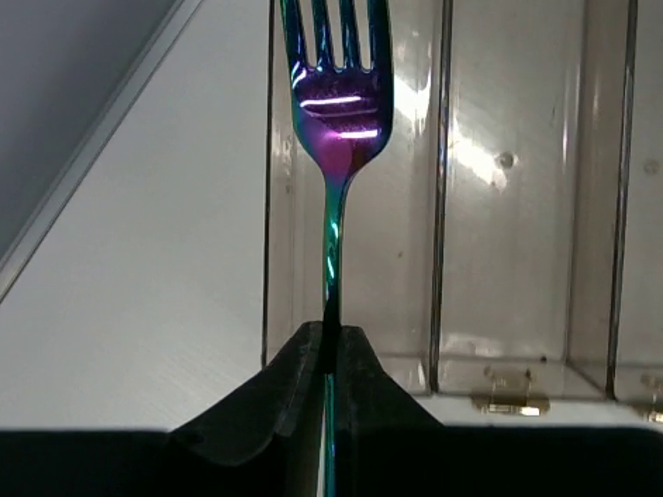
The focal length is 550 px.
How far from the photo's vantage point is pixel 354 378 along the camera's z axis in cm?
9.8

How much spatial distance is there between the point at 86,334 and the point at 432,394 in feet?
0.675

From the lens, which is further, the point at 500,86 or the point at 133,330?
the point at 133,330

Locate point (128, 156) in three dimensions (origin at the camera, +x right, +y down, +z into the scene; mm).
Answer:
(-116, -52, 323)

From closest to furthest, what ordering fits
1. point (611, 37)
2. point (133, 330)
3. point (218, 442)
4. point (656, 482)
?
point (656, 482)
point (218, 442)
point (611, 37)
point (133, 330)

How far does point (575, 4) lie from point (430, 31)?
0.078 m

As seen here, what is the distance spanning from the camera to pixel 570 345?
0.973 ft

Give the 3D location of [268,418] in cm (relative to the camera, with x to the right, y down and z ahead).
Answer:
(-1.0, 2.6, 8.3)

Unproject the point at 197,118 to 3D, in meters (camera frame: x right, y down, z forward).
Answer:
(-0.075, -0.073, 0.317)

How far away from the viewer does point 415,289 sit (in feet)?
0.998

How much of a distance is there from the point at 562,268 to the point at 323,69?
0.219m

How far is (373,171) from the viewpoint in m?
0.305

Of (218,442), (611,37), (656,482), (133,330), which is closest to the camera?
(656,482)

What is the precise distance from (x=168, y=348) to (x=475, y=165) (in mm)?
203

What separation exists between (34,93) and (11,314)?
5.14 inches

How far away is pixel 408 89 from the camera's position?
0.991 feet

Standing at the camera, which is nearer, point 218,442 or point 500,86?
point 218,442

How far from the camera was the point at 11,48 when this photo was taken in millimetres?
273

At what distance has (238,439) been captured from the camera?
7.2cm

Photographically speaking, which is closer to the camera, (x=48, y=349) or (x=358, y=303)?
(x=358, y=303)

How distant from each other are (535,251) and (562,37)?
115 mm

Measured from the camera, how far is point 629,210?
0.956 ft

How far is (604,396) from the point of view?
296 mm
